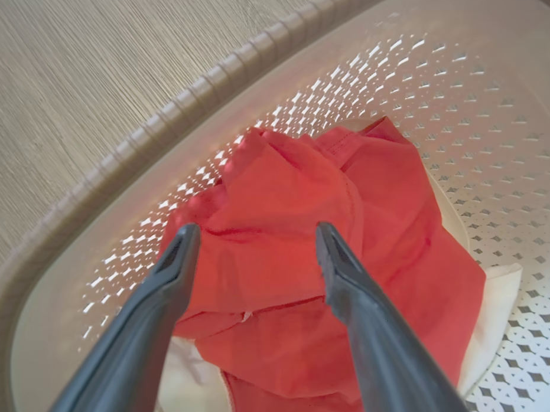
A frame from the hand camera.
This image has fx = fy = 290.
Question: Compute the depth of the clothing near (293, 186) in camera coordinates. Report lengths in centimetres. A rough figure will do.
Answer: About 15 centimeters.

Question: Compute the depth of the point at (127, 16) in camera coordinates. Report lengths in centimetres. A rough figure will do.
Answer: About 26 centimeters.

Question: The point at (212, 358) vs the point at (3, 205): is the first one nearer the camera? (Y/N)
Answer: Y.

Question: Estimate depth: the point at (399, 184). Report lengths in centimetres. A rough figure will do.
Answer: About 20 centimeters.

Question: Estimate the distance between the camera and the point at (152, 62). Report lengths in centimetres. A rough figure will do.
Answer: About 26 centimeters.

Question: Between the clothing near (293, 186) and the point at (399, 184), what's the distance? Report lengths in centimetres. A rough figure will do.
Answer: About 10 centimeters.

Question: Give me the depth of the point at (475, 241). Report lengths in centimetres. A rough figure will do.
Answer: About 24 centimeters.

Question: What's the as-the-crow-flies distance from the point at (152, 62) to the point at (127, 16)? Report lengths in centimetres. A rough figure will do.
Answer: About 5 centimeters.

